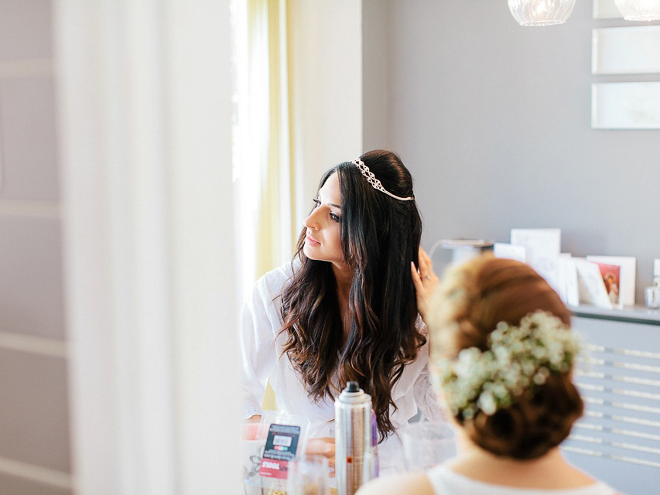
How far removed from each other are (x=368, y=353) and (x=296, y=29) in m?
1.86

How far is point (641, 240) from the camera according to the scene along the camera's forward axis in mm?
3222

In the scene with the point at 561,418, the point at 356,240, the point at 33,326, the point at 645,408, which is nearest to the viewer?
the point at 33,326

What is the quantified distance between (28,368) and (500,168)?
10.1ft

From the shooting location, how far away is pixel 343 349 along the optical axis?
6.79ft

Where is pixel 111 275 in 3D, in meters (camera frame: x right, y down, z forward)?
(-0.19, 0.02, 0.60)

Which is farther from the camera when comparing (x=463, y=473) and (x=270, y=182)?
(x=270, y=182)

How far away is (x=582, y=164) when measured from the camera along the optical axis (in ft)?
10.9

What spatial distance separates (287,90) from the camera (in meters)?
3.24

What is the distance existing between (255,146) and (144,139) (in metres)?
2.40

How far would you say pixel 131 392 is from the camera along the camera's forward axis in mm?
608

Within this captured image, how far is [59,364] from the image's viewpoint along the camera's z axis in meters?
0.63

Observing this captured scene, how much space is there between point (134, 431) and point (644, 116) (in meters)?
3.08

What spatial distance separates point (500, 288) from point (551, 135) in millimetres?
2592

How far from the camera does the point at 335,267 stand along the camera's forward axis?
218 centimetres

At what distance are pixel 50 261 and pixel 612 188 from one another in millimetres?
3070

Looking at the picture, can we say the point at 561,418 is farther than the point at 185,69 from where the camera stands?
Yes

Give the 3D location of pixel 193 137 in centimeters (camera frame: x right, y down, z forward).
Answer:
(-13, -10, 66)

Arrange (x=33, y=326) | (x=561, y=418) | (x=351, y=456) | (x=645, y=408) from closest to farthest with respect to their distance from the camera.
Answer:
1. (x=33, y=326)
2. (x=561, y=418)
3. (x=351, y=456)
4. (x=645, y=408)

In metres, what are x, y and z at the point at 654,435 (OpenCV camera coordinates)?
(1.40, 0.81, 3.05)

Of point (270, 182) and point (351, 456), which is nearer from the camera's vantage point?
point (351, 456)

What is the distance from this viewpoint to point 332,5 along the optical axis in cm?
330

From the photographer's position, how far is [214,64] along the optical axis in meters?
0.70
